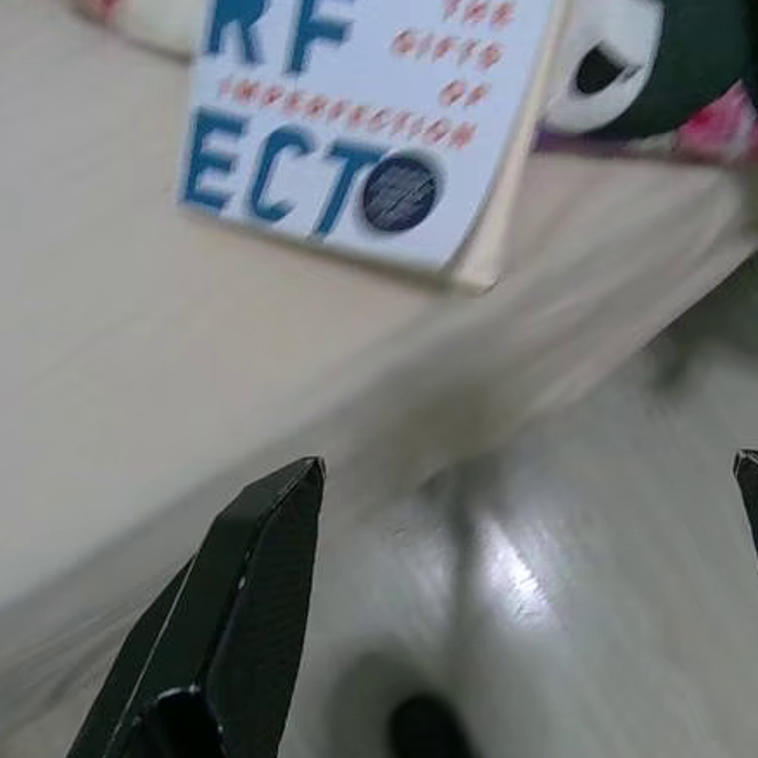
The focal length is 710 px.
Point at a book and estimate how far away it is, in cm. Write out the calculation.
Pixel: (370, 116)
Edge pixels: (200, 45), (534, 133)
Span in the image = √((534 - 200)² + (133 - 45)²) = 345 px
Actual span ≈ 11.8 cm
Distance = focal length · actual span / span in the image = 710 · 11.8 / 345 = 24.3 cm
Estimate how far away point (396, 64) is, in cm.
22.8
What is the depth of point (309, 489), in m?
0.107
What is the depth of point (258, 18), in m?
0.235
